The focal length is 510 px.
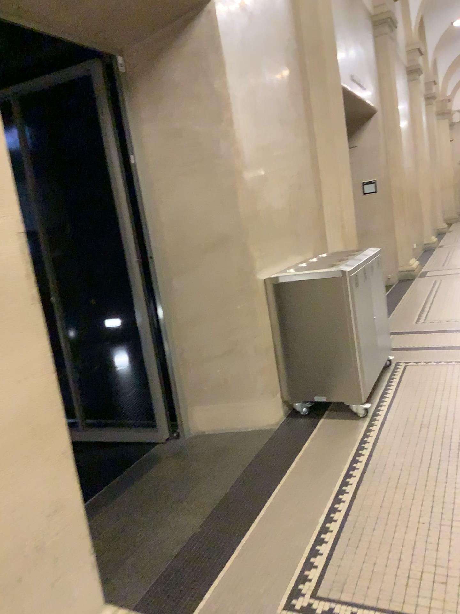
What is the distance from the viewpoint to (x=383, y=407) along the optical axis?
349cm

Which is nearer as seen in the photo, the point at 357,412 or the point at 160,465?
the point at 160,465

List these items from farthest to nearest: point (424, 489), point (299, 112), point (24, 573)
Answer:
1. point (299, 112)
2. point (424, 489)
3. point (24, 573)

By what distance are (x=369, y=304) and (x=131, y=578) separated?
2.62 m

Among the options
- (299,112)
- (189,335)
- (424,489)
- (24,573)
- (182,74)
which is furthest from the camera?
(299,112)

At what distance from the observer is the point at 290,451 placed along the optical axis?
3080 millimetres

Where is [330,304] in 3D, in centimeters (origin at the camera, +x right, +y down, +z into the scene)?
(65, 3, 328)

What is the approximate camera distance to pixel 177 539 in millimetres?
2381

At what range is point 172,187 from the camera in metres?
3.27

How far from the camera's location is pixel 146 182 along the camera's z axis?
10.8 feet

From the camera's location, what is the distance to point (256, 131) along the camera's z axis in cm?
361

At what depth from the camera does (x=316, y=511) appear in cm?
242

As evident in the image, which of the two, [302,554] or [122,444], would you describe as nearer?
[302,554]

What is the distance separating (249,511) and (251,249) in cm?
165

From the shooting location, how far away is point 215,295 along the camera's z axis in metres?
3.36

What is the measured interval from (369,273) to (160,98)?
200cm

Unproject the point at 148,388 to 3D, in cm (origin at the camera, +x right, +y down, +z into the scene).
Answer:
(-55, 60, 349)

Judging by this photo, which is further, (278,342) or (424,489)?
(278,342)

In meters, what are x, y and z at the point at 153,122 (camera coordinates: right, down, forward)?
(-0.48, -1.12, 3.22)

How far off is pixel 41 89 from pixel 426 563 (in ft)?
11.1

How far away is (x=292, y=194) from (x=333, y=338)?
1.41m

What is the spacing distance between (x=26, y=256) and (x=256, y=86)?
8.88 ft

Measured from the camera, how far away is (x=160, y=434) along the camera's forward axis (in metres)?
3.53
